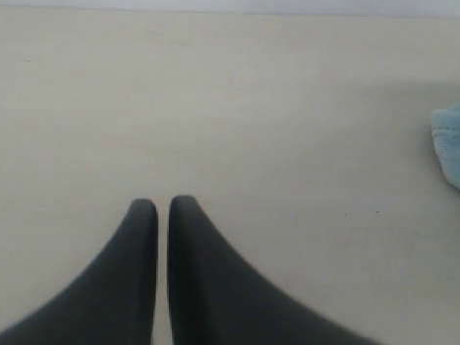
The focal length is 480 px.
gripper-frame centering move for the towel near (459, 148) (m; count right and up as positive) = (0.24, -0.08)
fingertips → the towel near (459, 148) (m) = 0.36
